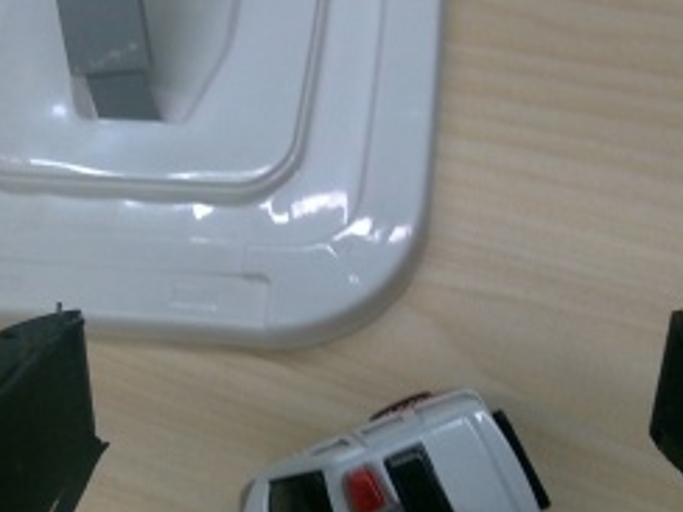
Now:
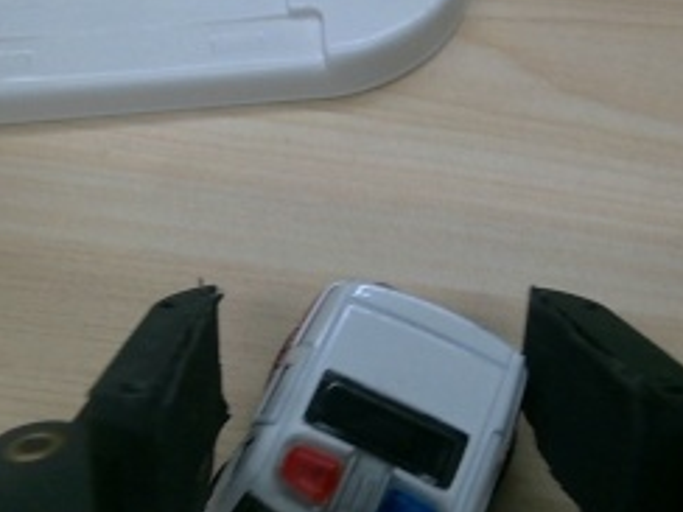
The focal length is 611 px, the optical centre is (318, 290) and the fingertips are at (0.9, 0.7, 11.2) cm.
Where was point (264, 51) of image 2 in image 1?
[215, 310]
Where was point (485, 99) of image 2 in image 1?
[411, 371]
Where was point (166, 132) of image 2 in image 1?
[127, 357]
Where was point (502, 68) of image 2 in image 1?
[434, 340]
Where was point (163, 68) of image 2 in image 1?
[128, 311]
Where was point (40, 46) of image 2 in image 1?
[33, 270]
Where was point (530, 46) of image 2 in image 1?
[465, 321]
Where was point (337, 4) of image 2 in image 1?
[284, 277]
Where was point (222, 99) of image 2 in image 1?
[178, 336]
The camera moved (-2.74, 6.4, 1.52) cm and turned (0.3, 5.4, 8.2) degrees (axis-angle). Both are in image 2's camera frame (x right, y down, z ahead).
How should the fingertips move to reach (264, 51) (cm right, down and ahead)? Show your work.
Match in image 1: (215, 310)
Lens distortion: small
Corrected for the turn = (215, 310) rotated by (-0.3, -5.4, -8.2) degrees = (159, 333)
Shift in y = 333 - 51 = 282 px
Pixels from centre = 333 - 290 = 43 px
Depth = (focal length × move down - pixels from centre × move ahead) / shift = (611 × 6.4 - 43 × 1.52) / 282 = (3910.4 - 65.36) / 282 = 3845.04 / 282 = 13.6 cm
Right of the camera = (x - centre x) × depth / focal length = (264 - 318) × 13.6 / 611 = -1.2 cm
Down from the camera = (y - centre y) × depth / focal length = (51 - 290) × 13.6 / 611 = -5.3 cm
Offset = (right, down, depth) - fingertips = (-1.2, -5.3, 13.6) - (0.9, 0.7, 11.2) = (-2.1, -6.0, 2.4) cm
Is that point where the fingertips would close? no
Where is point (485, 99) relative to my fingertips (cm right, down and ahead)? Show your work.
Match in image 1: (411, 371)
Lens distortion: small
Corrected for the turn = (411, 371) rotated by (-0.3, -5.4, -8.2) degrees = (364, 364)
Shift in y = 364 - 99 = 265 px
Pixels from centre = 364 - 290 = 74 px
Depth = (focal length × move down - pixels from centre × move ahead) / shift = (611 × 6.4 - 74 × 1.52) / 265 = (3910.4 - 112.48) / 265 = 3797.92 / 265 = 14.3 cm
Right of the camera = (x - centre x) × depth / focal length = (485 - 318) × 14.3 / 611 = 3.9 cm
Down from the camera = (y - centre y) × depth / focal length = (99 - 290) × 14.3 / 611 = -4.5 cm
Offset = (right, down, depth) - fingertips = (3.9, -4.5, 14.3) - (0.9, 0.7, 11.2) = (3.0, -5.2, 3.1) cm
Is that point where the fingertips would close? no
